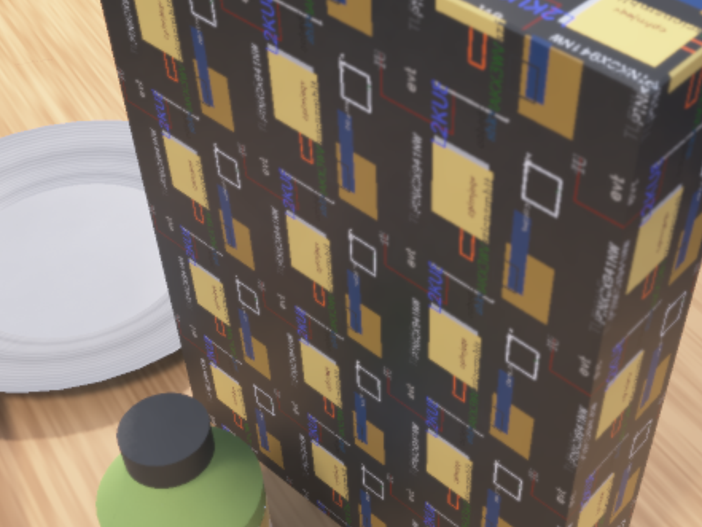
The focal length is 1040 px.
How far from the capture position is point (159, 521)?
0.358 metres

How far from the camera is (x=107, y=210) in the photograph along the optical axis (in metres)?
0.609

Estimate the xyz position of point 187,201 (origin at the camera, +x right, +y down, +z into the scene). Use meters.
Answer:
(-0.059, -0.023, 0.392)

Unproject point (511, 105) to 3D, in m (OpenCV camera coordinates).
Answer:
(0.037, -0.037, 0.240)

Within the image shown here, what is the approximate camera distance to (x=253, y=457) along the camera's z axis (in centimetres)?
38.7

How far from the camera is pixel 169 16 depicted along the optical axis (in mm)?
330

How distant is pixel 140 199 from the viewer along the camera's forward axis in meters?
0.615

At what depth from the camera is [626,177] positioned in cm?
22.6

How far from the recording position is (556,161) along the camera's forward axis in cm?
23.9

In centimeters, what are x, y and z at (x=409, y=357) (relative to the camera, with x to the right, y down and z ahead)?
(1.9, 3.0, 33.7)

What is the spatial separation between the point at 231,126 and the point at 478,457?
5.24 inches

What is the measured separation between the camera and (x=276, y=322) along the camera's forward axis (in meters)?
0.393

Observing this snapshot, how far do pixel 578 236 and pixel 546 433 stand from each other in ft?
0.262

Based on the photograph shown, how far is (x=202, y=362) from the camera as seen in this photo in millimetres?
468
